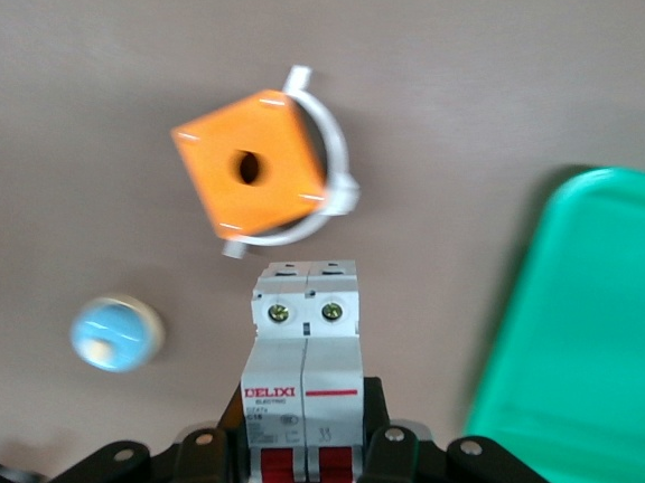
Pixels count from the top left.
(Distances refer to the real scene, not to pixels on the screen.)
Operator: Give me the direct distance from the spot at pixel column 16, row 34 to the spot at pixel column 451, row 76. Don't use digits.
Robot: thirteen inches
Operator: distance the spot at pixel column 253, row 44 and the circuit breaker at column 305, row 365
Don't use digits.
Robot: ten inches
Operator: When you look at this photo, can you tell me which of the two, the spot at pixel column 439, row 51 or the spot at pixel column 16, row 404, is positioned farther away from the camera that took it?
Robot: the spot at pixel column 16, row 404
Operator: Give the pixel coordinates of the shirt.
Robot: shirt not visible
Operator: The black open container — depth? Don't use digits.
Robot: not in this picture
